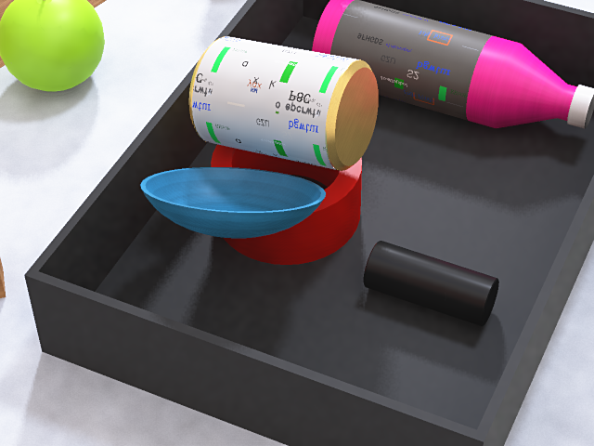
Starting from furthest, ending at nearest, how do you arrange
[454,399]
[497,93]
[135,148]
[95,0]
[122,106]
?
[95,0]
[122,106]
[497,93]
[135,148]
[454,399]

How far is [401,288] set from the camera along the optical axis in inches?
35.67

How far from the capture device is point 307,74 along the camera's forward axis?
2.914 ft

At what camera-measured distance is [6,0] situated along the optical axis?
91.23 inches

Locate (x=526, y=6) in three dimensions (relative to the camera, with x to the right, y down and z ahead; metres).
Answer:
(0.174, -0.164, 1.041)

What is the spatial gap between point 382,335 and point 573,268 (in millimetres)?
133

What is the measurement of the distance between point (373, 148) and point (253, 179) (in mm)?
135

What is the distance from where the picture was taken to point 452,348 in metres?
0.896

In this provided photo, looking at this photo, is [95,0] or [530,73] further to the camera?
[95,0]

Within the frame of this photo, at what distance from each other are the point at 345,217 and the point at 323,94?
104mm

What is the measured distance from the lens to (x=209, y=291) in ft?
3.065

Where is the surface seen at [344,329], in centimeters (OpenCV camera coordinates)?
(3.2, 7.0, 90.9)

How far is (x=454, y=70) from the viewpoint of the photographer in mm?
1009

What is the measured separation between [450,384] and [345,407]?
108mm

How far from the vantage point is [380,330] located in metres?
0.908

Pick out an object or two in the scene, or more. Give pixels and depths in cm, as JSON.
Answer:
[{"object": "bowl", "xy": [232, 197], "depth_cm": 92.6}, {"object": "cylinder", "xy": [431, 282], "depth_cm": 89.8}]

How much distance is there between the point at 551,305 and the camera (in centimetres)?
85.6

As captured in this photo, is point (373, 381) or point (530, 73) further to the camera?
point (530, 73)
